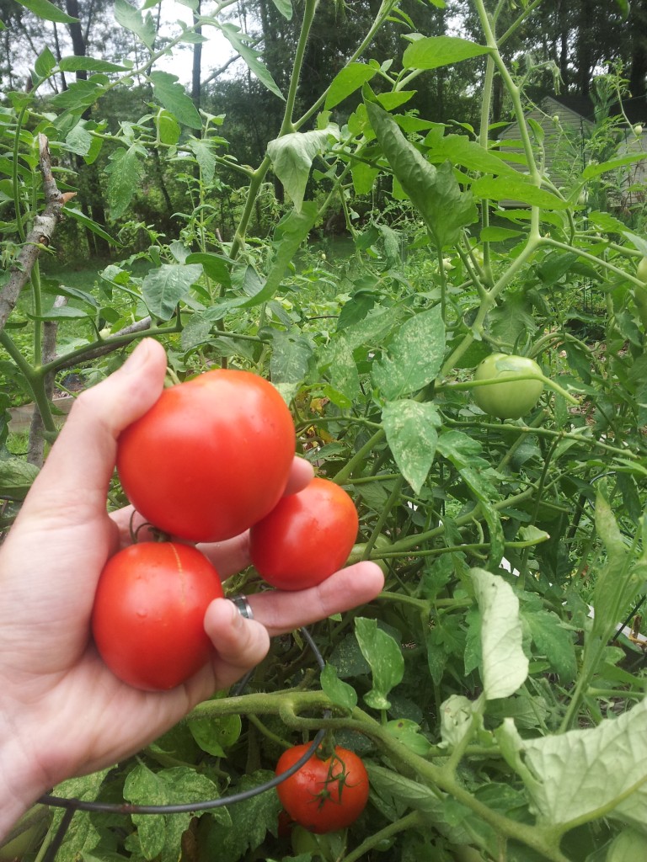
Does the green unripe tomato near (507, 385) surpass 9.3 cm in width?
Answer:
no
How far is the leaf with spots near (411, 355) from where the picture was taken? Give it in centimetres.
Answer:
54.5 cm
